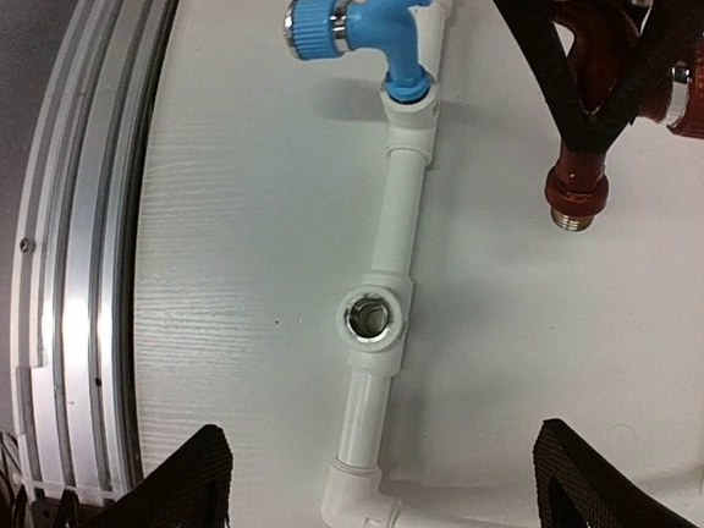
> Find the depth of the white plastic pipe. [centimeters] Round it. Leave out the unit.
28
> Which of the light blue tap and the round socket is the camera farther from?
round socket
> Hey, how wide's the round socket, in centimeters? Round it. Leave out the unit.
4
